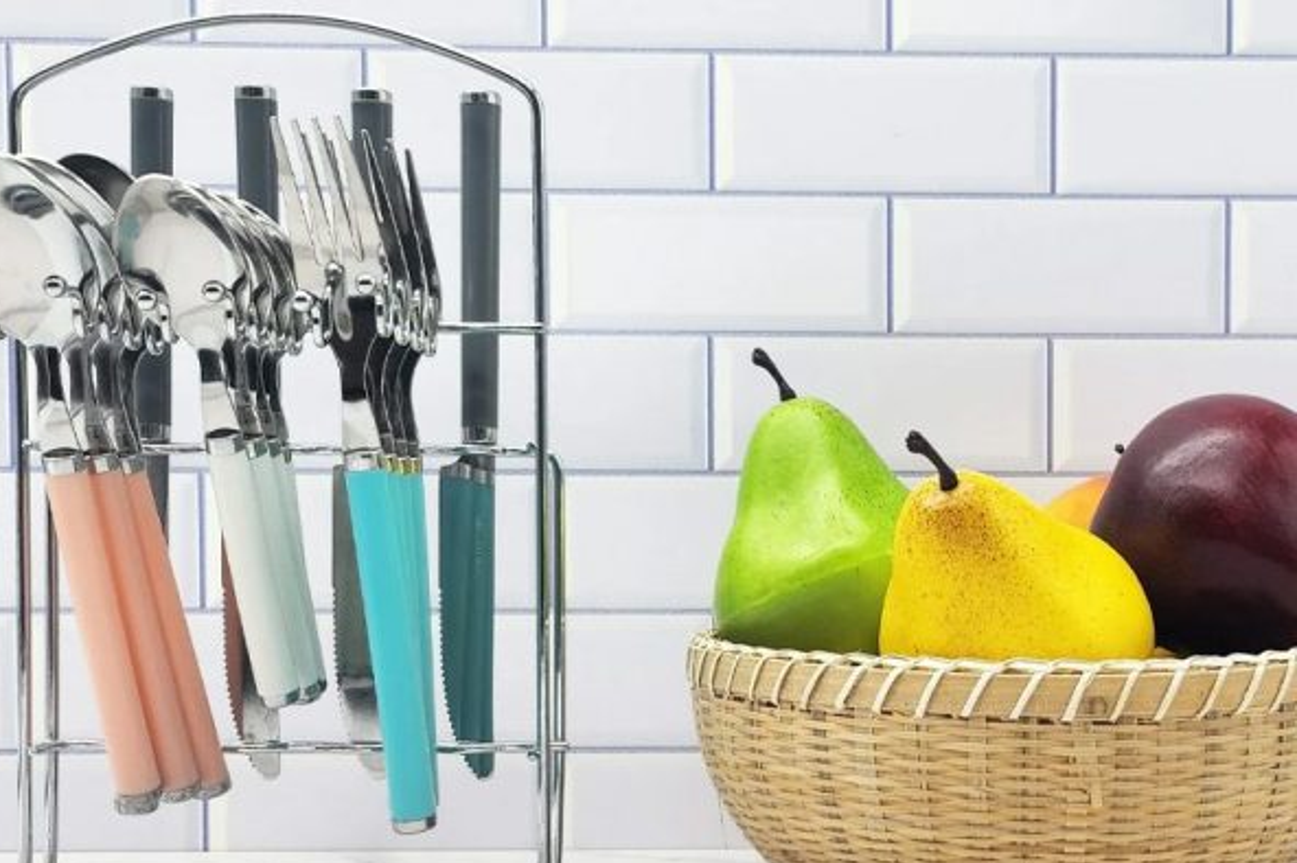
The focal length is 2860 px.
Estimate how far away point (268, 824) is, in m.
1.03
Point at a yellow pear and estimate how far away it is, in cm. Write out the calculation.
Pixel: (1004, 579)
Endpoints: (894, 539), (1151, 629)
Span in the image = √((1151 − 894)² + (629 − 539)²) = 272 px
Real span ≈ 7.9 cm
Distance from the camera = focal length × real span ÷ span in the image = 2860 × 7.9 ÷ 272 = 83.1 cm
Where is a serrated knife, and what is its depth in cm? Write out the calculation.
Pixel: (478, 428)
Endpoints: (465, 763), (485, 93)
Span in the image = √((485 − 465)² + (763 − 93)²) = 670 px
Real span ≈ 21.4 cm
Distance from the camera = focal length × real span ÷ span in the image = 2860 × 21.4 ÷ 670 = 91.3 cm
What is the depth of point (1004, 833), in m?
0.82
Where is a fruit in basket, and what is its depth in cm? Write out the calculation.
Pixel: (807, 531)
Endpoints: (800, 647), (816, 399)
Span in the image = √((816 − 800)² + (647 − 399)²) = 249 px
Real span ≈ 7.7 cm
Distance from the camera = focal length × real span ÷ span in the image = 2860 × 7.7 ÷ 249 = 88.4 cm
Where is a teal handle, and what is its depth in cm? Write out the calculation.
Pixel: (395, 645)
Endpoints: (373, 469), (417, 829)
Span in the image = √((417 − 373)² + (829 − 469)²) = 363 px
Real span ≈ 10.7 cm
Distance from the camera = focal length × real span ÷ span in the image = 2860 × 10.7 ÷ 363 = 84.3 cm
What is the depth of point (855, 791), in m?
0.84
